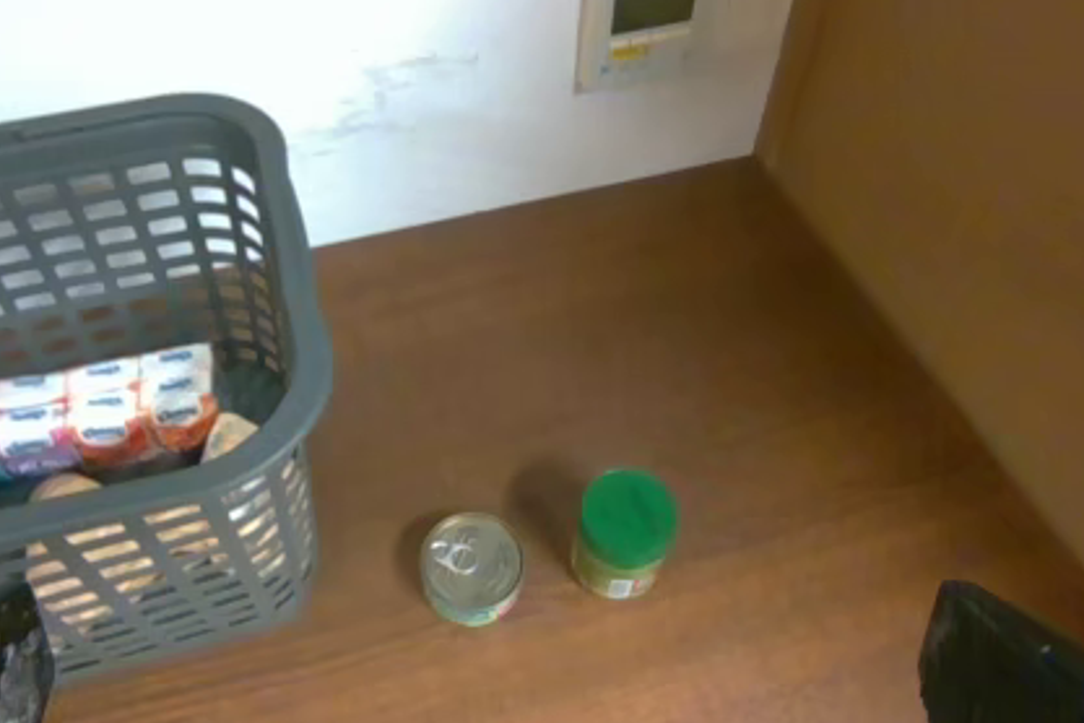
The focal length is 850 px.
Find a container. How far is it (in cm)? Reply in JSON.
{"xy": [630, 511], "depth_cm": 57.7}
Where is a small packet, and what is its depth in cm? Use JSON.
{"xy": [27, 438], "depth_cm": 59.9}
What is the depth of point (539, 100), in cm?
80.1
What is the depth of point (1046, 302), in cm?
61.9
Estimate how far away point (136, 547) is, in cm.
44.3
